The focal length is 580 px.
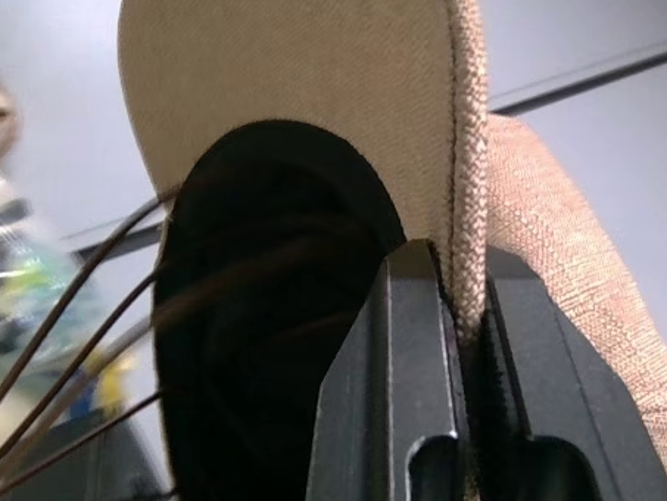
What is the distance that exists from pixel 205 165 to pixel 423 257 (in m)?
0.107

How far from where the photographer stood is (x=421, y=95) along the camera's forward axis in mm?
95

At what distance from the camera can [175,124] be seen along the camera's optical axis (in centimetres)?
17.3

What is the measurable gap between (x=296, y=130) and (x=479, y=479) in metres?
0.093

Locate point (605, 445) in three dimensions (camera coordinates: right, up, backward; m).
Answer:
(0.029, -0.021, -0.061)

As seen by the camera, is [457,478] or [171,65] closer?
[457,478]

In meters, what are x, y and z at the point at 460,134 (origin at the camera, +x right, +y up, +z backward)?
(0.017, 0.016, -0.078)

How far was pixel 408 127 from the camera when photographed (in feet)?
0.336

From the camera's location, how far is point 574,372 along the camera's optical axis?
0.219 ft

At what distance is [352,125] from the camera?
123mm

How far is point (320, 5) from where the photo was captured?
0.381 ft

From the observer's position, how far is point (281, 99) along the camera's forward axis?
0.456ft

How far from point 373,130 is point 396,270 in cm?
4.6

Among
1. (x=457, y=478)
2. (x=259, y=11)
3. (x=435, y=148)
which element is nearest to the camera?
(x=457, y=478)

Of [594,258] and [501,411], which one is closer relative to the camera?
[501,411]

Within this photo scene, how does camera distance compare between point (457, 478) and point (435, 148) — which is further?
point (435, 148)

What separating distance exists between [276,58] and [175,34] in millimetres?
33

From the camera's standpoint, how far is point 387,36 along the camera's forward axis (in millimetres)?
102

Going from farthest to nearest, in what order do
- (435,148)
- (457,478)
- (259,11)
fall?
1. (259,11)
2. (435,148)
3. (457,478)

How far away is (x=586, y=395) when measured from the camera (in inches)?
2.55

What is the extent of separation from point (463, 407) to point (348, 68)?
0.254 ft

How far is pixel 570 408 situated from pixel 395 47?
0.067 metres

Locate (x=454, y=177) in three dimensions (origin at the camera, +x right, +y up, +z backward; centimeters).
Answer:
(1.7, 1.0, -7.9)
